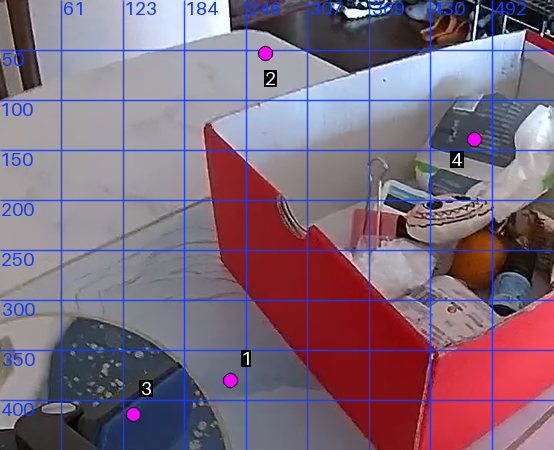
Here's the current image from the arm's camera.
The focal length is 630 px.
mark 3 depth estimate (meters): 0.115
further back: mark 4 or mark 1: mark 4
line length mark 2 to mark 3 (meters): 0.621
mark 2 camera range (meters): 0.694
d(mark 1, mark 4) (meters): 0.229
